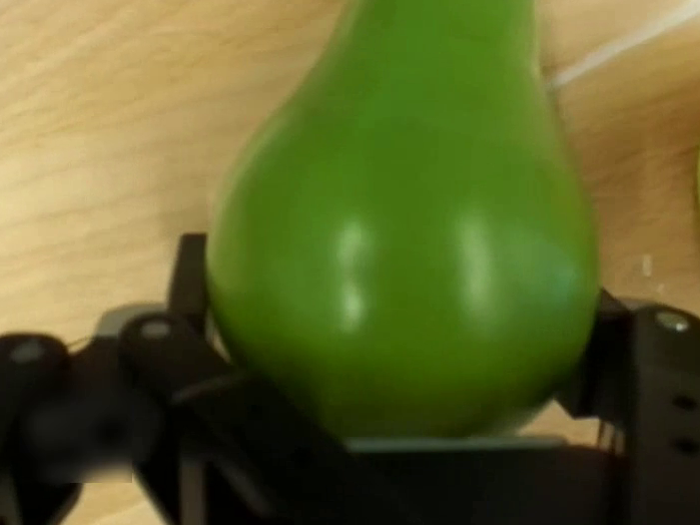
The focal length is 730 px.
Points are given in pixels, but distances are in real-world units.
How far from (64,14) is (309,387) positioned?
0.327 feet

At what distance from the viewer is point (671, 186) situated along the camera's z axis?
0.17m

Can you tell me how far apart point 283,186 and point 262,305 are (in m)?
0.02

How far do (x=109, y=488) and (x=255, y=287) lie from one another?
0.09m

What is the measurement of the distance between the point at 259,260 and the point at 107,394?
1.24 inches

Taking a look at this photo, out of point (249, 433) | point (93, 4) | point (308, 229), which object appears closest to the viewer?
point (249, 433)

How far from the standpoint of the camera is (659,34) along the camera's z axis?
0.548 feet

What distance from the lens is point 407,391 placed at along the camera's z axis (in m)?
0.11

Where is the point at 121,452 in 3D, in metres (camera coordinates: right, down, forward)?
(-0.034, 0.028, 0.106)

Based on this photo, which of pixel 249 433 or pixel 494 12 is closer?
pixel 249 433

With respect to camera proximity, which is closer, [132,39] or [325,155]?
[325,155]

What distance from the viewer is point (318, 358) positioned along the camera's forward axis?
0.372 ft

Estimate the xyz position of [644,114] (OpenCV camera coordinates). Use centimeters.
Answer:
(6.4, -3.2, 17.1)

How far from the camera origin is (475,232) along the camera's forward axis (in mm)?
112

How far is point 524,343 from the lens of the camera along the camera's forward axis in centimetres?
11.5

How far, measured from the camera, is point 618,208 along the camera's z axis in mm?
175

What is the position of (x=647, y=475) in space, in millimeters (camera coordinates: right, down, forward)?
(32, 23, 85)

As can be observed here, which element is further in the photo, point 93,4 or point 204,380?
point 93,4

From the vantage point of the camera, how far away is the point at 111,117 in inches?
6.20

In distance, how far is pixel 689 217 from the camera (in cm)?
17.8

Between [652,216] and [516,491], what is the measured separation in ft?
0.34

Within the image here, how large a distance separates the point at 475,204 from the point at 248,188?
36mm

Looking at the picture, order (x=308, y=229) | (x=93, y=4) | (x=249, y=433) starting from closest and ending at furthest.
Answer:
(x=249, y=433) < (x=308, y=229) < (x=93, y=4)
